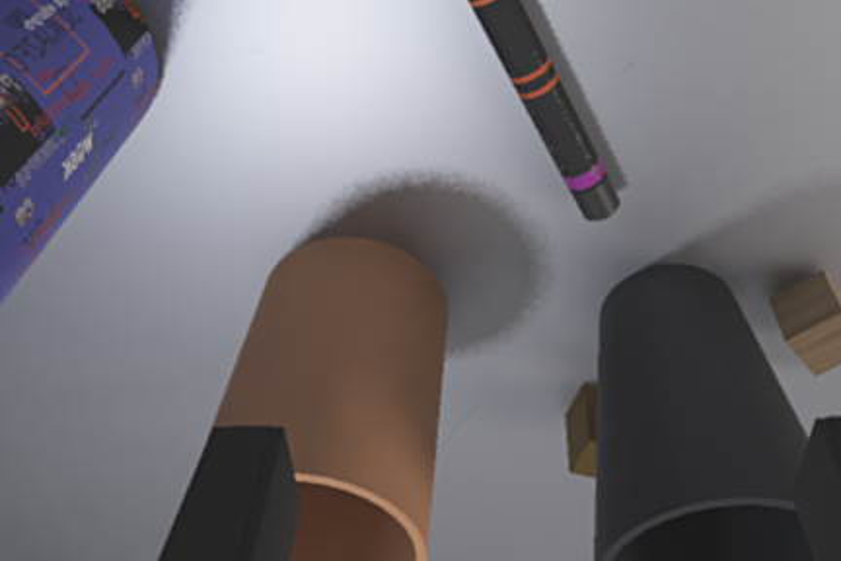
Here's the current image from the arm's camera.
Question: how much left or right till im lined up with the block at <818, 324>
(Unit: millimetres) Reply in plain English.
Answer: 111 mm to the right, more or less.

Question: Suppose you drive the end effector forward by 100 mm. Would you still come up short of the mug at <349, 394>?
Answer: no

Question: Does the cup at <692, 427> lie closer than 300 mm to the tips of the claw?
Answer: yes

